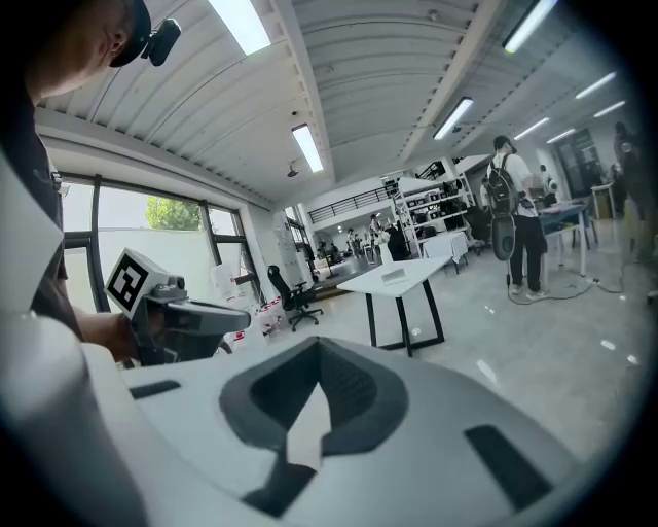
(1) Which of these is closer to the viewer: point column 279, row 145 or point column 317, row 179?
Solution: point column 279, row 145
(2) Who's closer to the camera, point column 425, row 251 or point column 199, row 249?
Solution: point column 199, row 249
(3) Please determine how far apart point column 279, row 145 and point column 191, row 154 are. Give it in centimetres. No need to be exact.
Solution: 131 centimetres
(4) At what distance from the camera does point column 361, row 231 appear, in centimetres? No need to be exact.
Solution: 513 centimetres
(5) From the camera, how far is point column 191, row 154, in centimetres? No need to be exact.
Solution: 148 centimetres
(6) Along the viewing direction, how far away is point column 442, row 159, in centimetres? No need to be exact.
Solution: 332 centimetres
